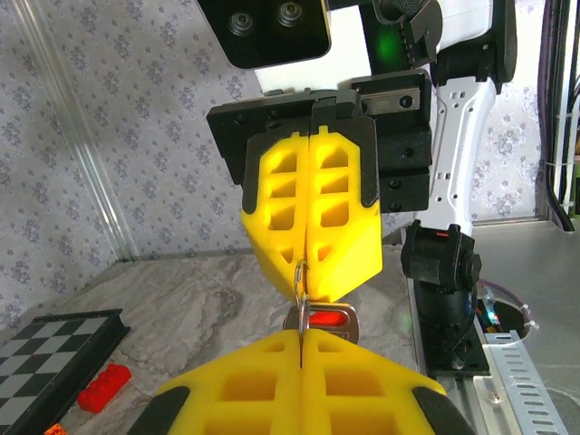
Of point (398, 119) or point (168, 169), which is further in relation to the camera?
point (168, 169)

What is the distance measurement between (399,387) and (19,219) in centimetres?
88.0

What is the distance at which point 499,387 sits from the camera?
1.279 ft

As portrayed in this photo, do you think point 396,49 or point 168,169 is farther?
point 168,169

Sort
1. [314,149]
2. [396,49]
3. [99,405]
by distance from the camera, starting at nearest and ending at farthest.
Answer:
[314,149] → [396,49] → [99,405]

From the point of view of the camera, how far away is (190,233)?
926 millimetres

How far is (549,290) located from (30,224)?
3.159ft

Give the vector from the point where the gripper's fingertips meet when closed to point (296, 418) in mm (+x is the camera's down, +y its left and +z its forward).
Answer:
(-3, 1, -36)

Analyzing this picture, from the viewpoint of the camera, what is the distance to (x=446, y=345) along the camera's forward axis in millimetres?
440

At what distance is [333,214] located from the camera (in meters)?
0.12

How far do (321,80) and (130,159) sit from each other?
0.82 metres

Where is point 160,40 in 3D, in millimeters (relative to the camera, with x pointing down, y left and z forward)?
(-376, 282, 745)

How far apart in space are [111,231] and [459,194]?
33.84 inches

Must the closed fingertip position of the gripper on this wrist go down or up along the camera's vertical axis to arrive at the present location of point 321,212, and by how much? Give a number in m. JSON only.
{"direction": "up", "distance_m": 0.037}

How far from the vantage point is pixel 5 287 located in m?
0.68

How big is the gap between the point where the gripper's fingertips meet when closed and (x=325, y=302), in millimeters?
24

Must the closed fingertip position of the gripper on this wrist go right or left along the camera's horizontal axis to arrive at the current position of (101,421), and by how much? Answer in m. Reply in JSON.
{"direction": "left", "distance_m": 0.248}

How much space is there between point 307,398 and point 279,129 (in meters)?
0.11

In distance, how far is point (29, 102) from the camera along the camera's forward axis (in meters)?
0.77

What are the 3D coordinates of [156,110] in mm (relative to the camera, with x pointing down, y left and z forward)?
(-247, 316, 809)

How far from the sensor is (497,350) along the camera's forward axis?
437 mm

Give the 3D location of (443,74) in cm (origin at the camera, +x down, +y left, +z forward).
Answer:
(-17.0, -17.7, 41.8)

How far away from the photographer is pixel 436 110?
438mm

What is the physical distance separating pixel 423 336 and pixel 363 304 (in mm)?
118

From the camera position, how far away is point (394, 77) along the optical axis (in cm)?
15.5

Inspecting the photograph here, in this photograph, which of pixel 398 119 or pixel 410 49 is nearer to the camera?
pixel 398 119

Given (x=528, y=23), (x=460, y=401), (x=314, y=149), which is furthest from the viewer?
(x=528, y=23)
